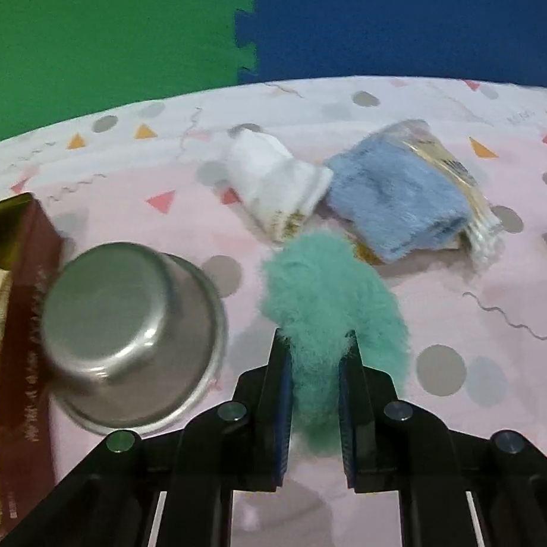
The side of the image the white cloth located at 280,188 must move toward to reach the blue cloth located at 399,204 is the right.
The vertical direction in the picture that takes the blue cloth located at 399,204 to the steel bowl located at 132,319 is down.
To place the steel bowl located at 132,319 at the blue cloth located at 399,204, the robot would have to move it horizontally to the right in the image.
